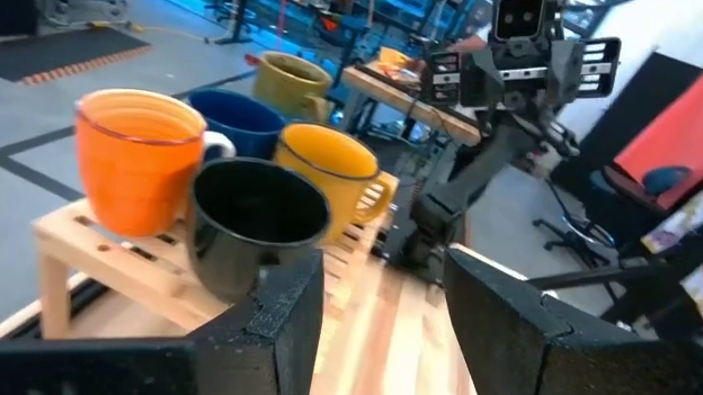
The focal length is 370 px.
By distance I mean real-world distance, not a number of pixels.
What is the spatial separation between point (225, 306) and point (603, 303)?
11.197 ft

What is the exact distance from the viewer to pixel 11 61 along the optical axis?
2.477 metres

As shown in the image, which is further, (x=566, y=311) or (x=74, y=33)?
(x=74, y=33)

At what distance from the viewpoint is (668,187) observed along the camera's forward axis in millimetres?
3094

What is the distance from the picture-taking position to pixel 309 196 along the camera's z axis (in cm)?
31.5

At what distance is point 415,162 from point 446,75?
9.793 ft

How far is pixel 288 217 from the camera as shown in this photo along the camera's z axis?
1.054 ft

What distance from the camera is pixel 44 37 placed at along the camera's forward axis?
2.954m

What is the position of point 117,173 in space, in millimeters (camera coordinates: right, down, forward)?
(-172, -17, 267)

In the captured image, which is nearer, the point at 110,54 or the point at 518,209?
the point at 110,54

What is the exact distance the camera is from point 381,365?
0.519 m

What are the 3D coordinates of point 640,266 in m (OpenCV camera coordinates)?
(0.484, 0.115, 0.601)

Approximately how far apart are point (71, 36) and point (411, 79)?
3.054 metres

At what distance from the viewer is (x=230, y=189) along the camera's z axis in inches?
12.00

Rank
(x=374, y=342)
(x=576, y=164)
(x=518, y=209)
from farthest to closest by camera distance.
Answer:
(x=576, y=164)
(x=518, y=209)
(x=374, y=342)

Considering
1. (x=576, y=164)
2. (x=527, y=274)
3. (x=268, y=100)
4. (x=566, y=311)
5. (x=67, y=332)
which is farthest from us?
(x=576, y=164)

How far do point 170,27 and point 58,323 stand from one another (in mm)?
4781

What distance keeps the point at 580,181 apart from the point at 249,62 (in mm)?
4219

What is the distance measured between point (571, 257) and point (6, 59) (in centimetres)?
475.7

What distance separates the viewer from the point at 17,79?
91.43 inches

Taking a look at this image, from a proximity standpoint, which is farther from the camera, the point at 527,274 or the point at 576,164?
the point at 576,164

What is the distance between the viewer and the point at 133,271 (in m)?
0.287

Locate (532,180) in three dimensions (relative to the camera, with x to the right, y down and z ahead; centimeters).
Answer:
(251.9, -23.5, 505.8)
